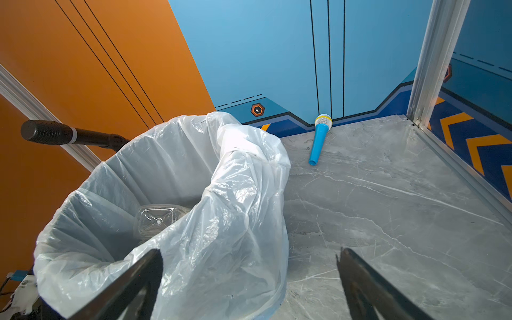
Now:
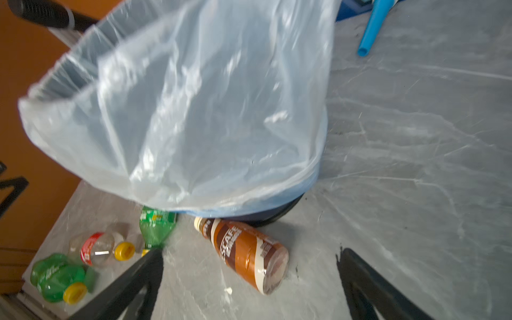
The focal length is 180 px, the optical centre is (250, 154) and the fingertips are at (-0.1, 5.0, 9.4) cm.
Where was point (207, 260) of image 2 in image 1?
out of view
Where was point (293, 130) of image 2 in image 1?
[261, 270]
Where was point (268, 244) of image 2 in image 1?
out of view
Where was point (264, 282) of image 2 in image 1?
out of view
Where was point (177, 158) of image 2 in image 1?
[177, 310]
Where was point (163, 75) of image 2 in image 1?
[176, 251]
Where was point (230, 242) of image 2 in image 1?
out of view
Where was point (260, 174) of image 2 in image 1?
[238, 306]
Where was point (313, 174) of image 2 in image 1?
[281, 296]
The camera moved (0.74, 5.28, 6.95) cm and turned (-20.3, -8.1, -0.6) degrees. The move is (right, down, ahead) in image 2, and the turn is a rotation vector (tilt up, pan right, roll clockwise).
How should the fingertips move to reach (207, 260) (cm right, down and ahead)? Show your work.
Match in image 1: out of view, so can't triangulate
Depth ~ 30.0 cm
Right of the camera ~ -7.0 cm
Down from the camera ~ 16.5 cm
Offset = (right, down, depth) - fingertips = (-7.0, 16.5, 30.0) - (-0.1, 5.0, 9.4) = (-6.9, 11.5, 20.6) cm
Is that point where the fingertips would close? no
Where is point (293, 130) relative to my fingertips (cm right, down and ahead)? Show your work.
Match in image 1: (261, 270)
Lens distortion: small, but non-square pixels can throw off triangulation
Depth ~ 12.1 cm
Right of the camera = (x - centre x) * depth / focal length = (293 - 250) * 12.1 / 180 = 2.9 cm
Down from the camera = (y - centre y) * depth / focal length = (130 - 154) * 12.1 / 180 = -1.6 cm
Offset = (right, down, depth) - fingertips = (2.9, -1.6, 12.1) - (-0.1, 5.0, 9.4) = (3.0, -6.6, 2.7) cm
Is that point where the fingertips would close? no
